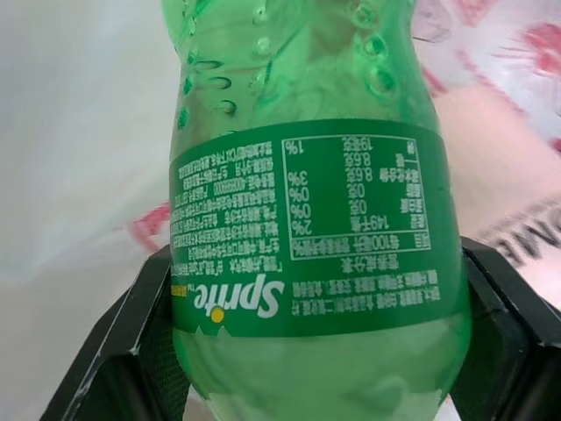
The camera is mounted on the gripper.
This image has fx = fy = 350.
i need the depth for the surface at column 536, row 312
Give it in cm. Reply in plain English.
Looks like 6.1 cm.

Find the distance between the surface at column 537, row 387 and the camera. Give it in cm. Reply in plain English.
I'd say 5.8 cm.

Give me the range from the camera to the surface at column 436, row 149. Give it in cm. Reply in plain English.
The depth is 6.5 cm.

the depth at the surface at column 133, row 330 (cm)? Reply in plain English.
About 6.1 cm.

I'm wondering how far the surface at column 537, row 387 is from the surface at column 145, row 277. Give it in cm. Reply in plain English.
About 7.4 cm apart.

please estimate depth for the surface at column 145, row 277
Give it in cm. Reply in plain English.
Around 7.2 cm.

